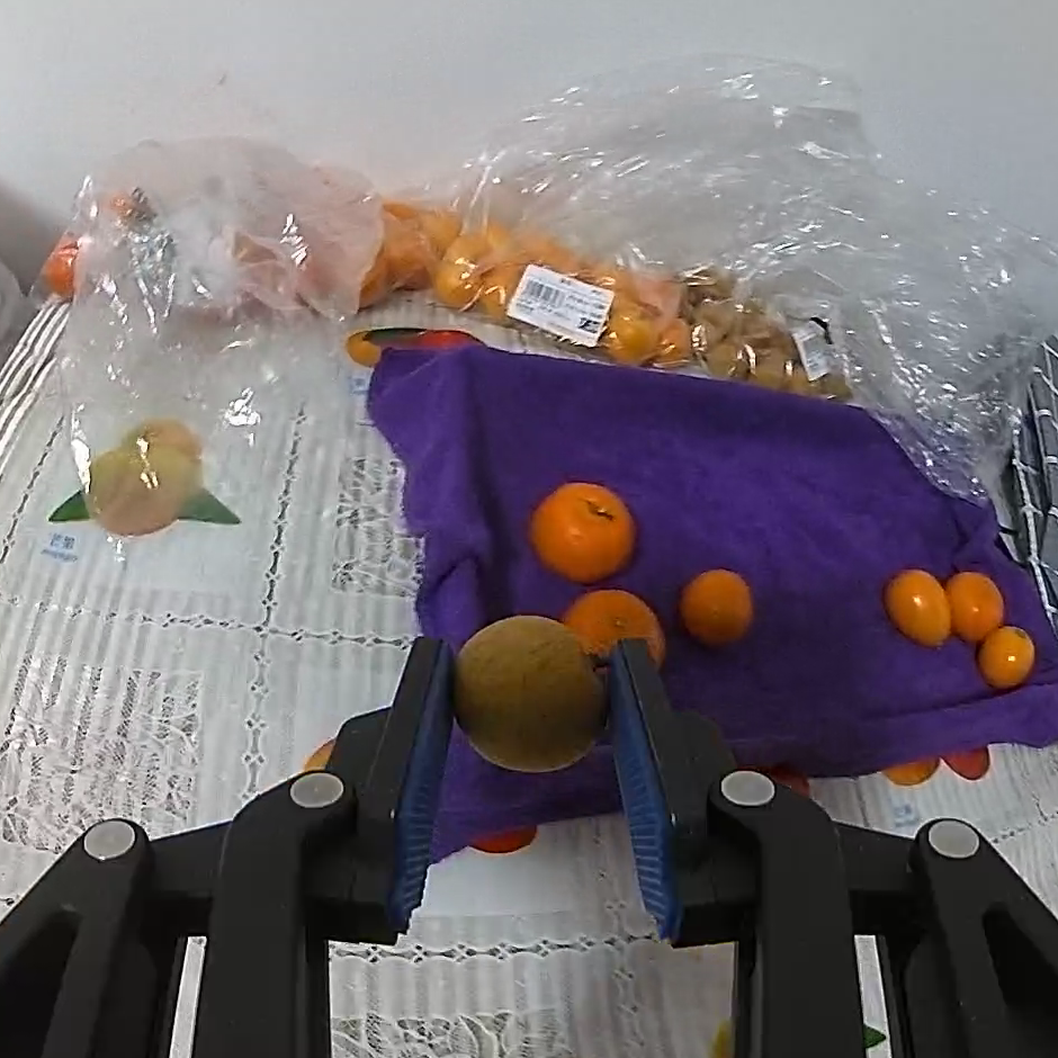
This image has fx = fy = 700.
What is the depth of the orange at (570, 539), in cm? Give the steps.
Physical size ≈ 4.1 cm
Edges: (540, 558), (626, 506)
Apparent size = √((626 − 540)² + (558 − 506)²) = 100 px
Depth = focal length × physical size ÷ apparent size = 700 × 4.1 ÷ 100 = 28.7 cm
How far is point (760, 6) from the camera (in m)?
0.356
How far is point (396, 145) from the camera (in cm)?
41.8
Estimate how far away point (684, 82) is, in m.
0.393
